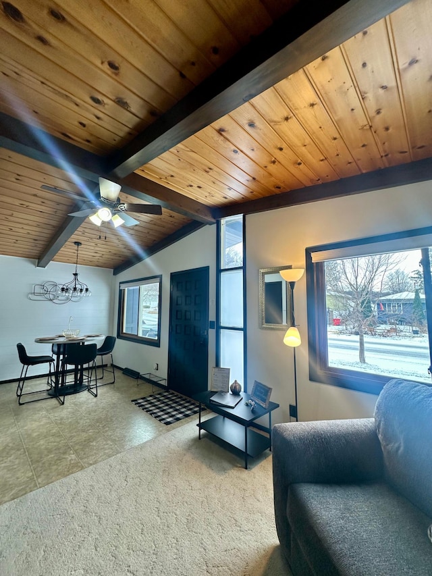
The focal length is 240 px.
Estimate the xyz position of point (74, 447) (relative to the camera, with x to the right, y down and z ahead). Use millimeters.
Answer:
(-1461, 1646, 2475)

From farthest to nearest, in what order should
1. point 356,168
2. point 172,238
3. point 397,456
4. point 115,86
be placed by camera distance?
point 172,238 > point 356,168 > point 115,86 > point 397,456

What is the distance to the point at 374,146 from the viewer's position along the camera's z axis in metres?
1.82

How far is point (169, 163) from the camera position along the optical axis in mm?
2354

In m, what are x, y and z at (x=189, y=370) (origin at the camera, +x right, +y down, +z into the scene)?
(-0.43, 1.33, 3.88)

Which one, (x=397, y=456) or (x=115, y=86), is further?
(x=115, y=86)

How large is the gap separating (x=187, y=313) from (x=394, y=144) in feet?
10.6

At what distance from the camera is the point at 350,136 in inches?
68.6

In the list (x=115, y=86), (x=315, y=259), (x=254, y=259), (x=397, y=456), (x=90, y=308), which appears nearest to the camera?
(x=397, y=456)

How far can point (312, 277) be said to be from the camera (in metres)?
2.52

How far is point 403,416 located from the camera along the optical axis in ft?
4.35

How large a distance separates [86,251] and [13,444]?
3.33 meters

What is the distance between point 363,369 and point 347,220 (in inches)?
55.4

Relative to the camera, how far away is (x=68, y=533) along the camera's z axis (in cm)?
152

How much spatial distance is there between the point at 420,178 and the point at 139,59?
7.14 ft

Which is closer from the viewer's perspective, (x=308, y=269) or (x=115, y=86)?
(x=115, y=86)

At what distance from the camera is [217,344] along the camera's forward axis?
3475 mm

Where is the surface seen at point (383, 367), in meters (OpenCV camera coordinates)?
(1.47, 0.70, 2.10)

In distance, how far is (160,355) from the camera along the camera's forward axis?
4.49 metres

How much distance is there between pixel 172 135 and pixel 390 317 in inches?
91.5

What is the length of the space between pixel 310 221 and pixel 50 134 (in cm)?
252

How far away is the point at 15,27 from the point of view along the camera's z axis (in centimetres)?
119

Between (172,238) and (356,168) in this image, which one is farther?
(172,238)
